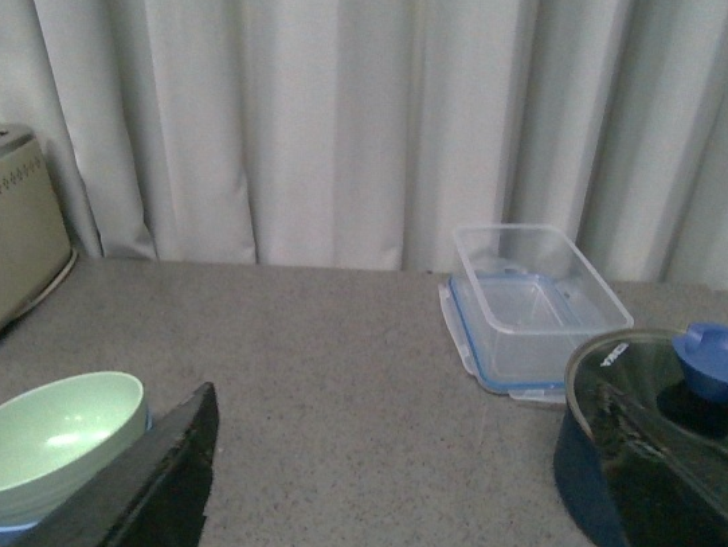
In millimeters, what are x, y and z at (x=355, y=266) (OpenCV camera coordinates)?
(-11, -9, 685)

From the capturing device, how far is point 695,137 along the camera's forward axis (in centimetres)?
59.0

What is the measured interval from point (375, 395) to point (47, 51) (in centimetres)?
49.4

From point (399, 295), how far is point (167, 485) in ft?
1.829

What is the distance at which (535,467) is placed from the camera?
41.3 centimetres

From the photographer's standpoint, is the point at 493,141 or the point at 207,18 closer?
the point at 207,18

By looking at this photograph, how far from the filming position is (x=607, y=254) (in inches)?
27.12

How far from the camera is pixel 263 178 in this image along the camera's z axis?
2.093 ft

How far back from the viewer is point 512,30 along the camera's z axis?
1.774 feet

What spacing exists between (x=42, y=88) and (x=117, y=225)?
174mm

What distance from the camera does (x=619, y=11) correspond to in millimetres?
531

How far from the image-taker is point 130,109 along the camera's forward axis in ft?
2.033

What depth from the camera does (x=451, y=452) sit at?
42.5 centimetres

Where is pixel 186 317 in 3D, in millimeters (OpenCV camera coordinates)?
(-200, 50, 596)

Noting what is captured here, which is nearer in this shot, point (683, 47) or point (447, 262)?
point (683, 47)

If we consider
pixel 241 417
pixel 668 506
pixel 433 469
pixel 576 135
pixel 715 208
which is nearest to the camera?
pixel 668 506

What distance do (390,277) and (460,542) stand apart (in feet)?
1.149

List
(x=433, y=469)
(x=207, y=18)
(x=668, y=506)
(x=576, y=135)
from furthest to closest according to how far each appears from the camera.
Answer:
(x=576, y=135) → (x=207, y=18) → (x=433, y=469) → (x=668, y=506)

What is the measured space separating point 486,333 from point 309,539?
22.1 centimetres

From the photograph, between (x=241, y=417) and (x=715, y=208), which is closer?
(x=241, y=417)

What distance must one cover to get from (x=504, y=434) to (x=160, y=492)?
40.6 cm

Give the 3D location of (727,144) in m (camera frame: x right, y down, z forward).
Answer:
(0.412, -0.146, 0.613)

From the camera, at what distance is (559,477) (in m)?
0.391
